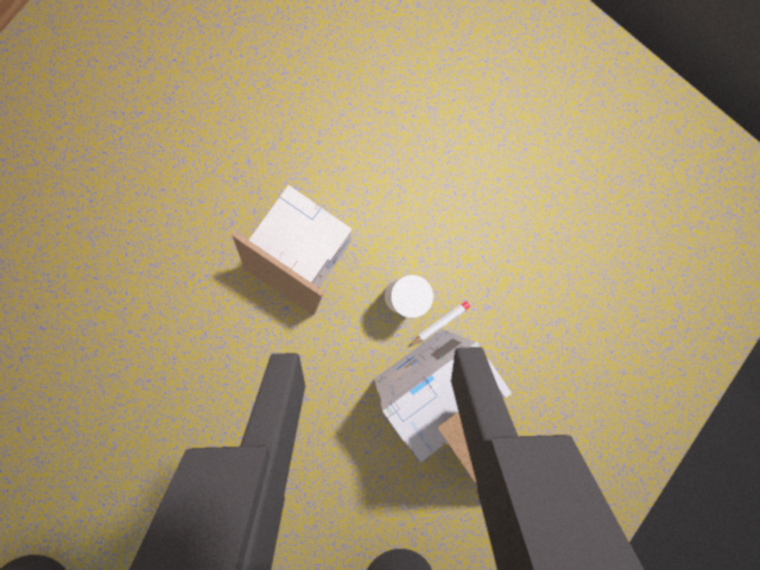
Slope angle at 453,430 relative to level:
41 deg
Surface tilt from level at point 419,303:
0 deg
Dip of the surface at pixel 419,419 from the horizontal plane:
0 deg
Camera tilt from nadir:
5 deg
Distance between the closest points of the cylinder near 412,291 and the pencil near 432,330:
1 inch
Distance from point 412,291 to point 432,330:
3 inches
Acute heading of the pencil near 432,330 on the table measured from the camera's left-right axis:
35 deg
